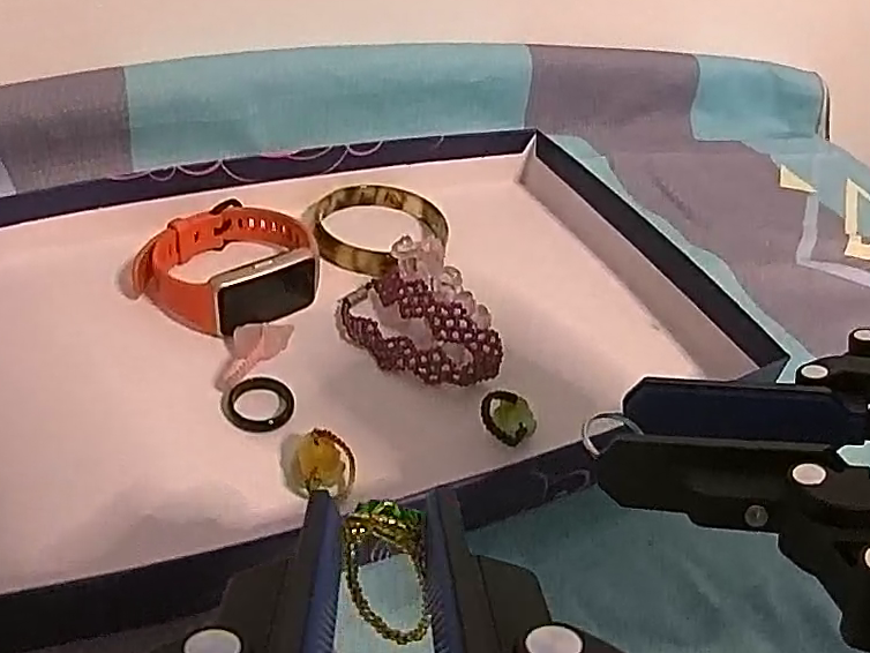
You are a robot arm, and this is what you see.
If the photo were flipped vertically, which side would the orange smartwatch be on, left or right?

Left.

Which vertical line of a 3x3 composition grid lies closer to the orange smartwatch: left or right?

Left.

